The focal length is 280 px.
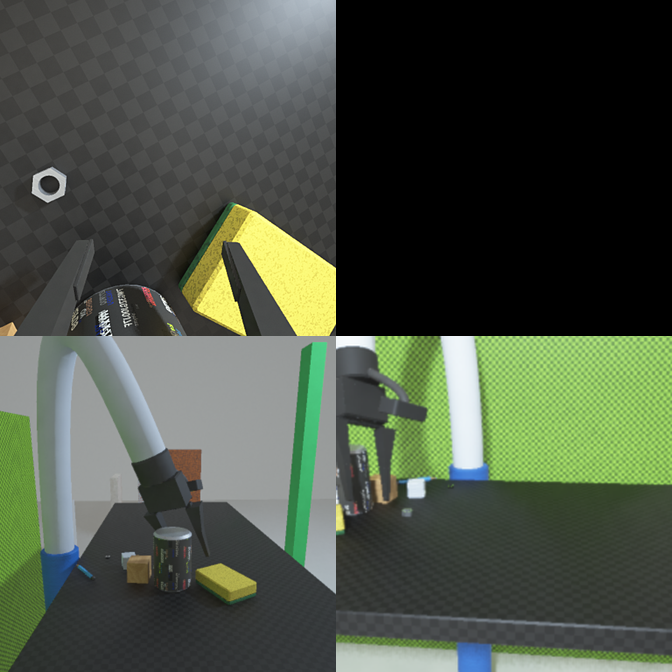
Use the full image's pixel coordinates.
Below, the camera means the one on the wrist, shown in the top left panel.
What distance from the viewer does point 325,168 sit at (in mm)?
208

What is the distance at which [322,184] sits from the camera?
0.684 ft

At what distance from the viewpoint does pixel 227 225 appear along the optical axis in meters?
0.173

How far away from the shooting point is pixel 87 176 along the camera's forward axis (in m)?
0.158

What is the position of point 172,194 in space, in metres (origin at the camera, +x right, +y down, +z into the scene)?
(0.003, 0.017, 0.174)

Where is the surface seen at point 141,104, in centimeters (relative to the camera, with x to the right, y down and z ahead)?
(-1.6, -3.7, 16.3)

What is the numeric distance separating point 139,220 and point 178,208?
0.086 ft

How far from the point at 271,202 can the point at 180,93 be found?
10.0 cm

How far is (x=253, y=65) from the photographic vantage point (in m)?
0.182

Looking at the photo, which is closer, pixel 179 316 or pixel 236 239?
pixel 236 239

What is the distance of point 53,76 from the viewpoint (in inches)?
5.81

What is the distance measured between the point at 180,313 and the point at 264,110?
0.147 metres

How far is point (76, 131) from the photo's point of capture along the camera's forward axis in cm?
15.4

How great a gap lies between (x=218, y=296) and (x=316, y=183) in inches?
4.41

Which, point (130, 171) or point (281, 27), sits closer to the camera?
point (130, 171)

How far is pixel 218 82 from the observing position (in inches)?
6.93

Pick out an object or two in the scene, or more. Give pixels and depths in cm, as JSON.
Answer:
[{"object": "sponge", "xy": [281, 269], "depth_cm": 17.1}, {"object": "nut", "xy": [44, 193], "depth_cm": 14.6}]

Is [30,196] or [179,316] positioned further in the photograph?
[179,316]
